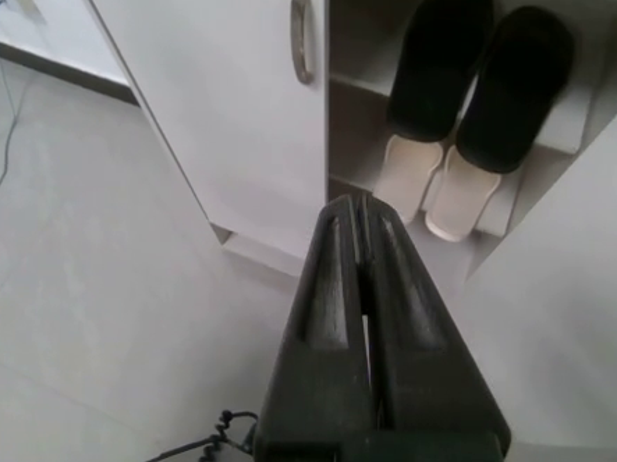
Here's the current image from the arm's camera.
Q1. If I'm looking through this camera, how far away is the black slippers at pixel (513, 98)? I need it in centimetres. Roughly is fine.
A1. The depth is 53 centimetres.

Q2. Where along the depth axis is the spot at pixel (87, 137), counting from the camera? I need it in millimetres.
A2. Looks like 1320 millimetres.

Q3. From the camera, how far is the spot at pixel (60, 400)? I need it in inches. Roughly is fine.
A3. Close to 43 inches.

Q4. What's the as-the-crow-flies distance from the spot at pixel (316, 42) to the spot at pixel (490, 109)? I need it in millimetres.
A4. Just about 224 millimetres.

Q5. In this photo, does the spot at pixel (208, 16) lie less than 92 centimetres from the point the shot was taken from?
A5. Yes.

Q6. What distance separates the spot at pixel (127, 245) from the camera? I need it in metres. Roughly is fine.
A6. Looks like 1.20 metres.

